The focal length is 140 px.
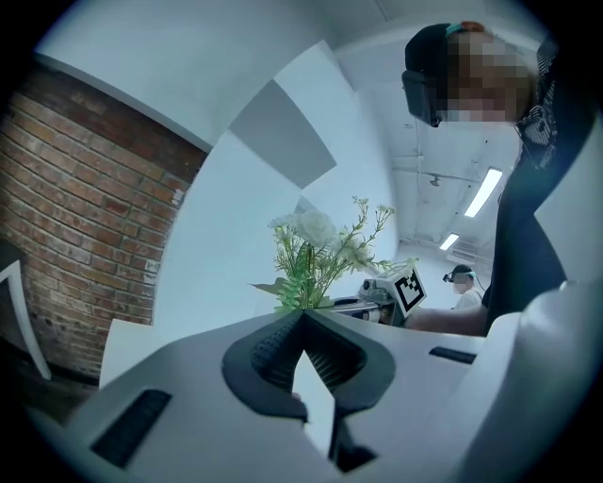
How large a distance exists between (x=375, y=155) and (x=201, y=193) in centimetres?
175.8

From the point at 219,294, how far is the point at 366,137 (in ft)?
5.639

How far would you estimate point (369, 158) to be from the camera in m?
1.295

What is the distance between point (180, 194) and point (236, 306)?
0.530m

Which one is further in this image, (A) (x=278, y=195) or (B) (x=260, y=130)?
(A) (x=278, y=195)

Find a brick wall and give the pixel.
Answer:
(86, 218)

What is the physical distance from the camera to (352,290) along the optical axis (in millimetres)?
2263

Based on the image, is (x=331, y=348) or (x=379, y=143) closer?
(x=331, y=348)

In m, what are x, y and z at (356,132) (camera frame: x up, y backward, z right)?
(0.938, -1.012, 0.470)

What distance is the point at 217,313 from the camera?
0.501 m

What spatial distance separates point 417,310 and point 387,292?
0.076 metres

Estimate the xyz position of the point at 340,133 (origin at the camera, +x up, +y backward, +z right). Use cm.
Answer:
(76.0, -84.9, 27.2)

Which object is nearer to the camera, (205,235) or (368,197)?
(205,235)

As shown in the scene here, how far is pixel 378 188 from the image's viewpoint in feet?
5.369

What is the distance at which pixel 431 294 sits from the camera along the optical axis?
11.331 ft

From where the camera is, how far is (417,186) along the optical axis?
6.873ft

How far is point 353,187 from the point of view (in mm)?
1143

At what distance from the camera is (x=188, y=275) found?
1.326ft
